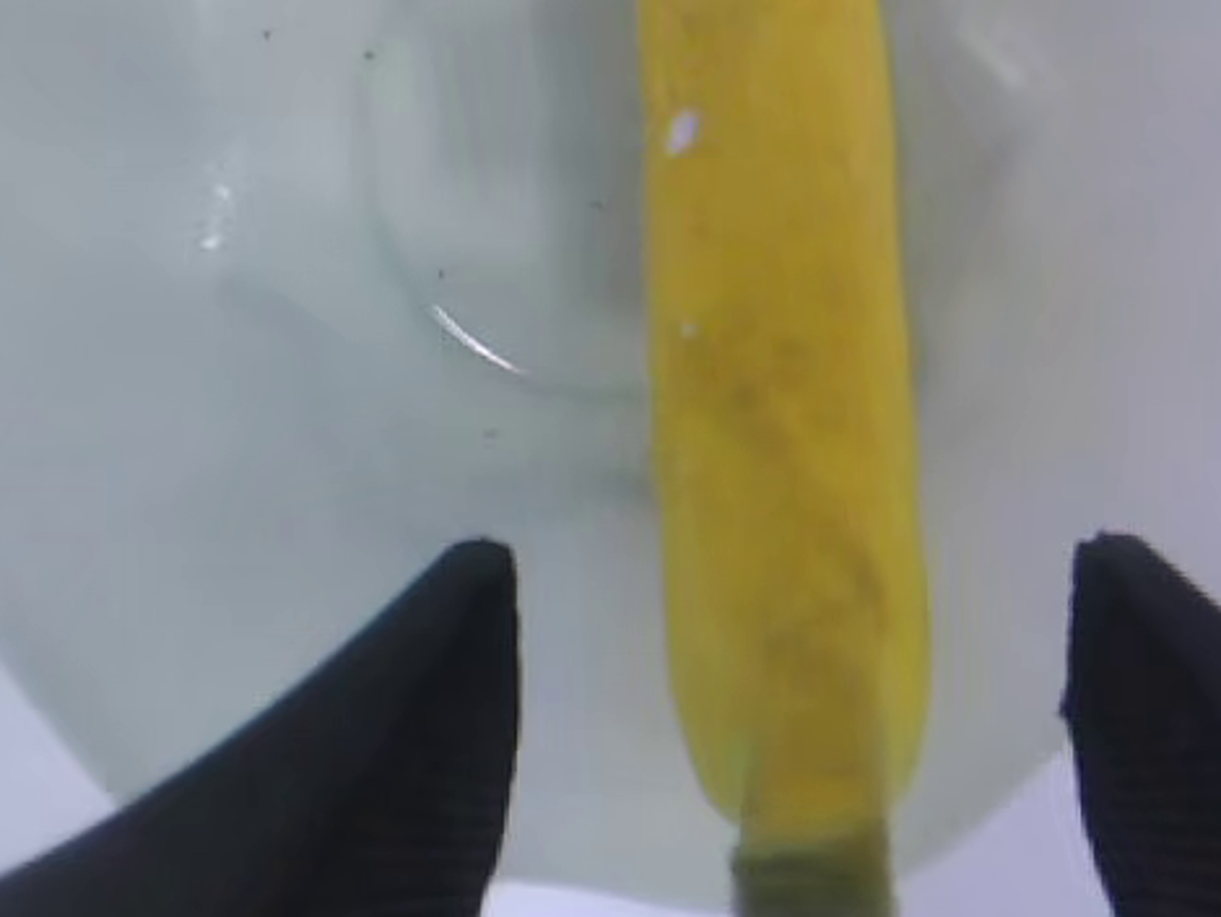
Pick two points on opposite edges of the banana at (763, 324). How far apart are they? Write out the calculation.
Physical size ≈ 3.7 cm
Edge pixels: (651, 332), (905, 315)
Apparent size = √((905 - 651)² + (332 - 315)²) = 255 px
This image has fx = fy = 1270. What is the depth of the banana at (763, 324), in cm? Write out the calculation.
Depth = focal length × physical size / apparent size = 1270 × 3.7 / 255 = 18.4 cm
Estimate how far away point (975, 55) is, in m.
0.220
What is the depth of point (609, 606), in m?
0.210
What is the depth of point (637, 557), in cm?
21.1
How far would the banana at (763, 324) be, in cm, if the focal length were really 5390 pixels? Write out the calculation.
Depth = focal length × physical size / apparent size = 5390 × 3.7 / 255 = 78.2 cm
